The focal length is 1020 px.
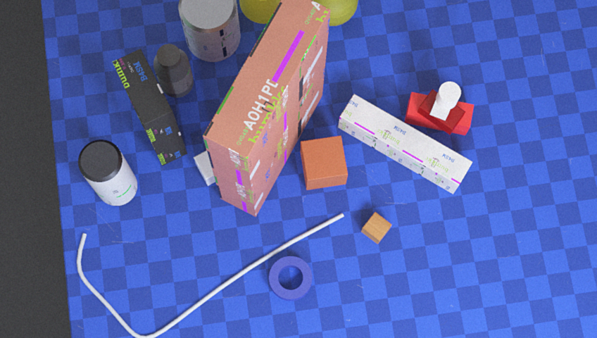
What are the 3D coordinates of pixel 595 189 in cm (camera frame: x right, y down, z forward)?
(39.3, 2.7, 134.6)

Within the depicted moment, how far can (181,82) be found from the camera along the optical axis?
4.345 ft

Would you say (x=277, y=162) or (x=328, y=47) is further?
(x=328, y=47)

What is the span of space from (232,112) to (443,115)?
33.8cm

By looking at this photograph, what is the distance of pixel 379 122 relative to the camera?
1315 mm

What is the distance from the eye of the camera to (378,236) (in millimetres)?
1299

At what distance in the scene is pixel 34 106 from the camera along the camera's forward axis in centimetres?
201.3

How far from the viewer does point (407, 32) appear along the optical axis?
1400 millimetres

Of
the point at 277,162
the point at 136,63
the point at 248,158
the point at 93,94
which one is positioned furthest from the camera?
the point at 93,94

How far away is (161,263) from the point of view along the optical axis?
4.313 feet

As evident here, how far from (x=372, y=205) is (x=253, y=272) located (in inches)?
7.08

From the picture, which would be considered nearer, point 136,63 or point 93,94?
point 136,63

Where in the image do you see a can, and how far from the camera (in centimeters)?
(210, 27), 128.1 centimeters

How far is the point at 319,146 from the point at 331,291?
0.614 feet

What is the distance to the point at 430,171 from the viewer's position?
4.297ft

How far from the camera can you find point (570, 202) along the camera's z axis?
1.341 metres

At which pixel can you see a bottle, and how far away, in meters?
(173, 71), 1.296 meters

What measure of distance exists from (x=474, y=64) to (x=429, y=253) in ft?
0.890

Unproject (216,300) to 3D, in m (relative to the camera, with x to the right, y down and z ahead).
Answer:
(-0.105, 0.168, 1.303)
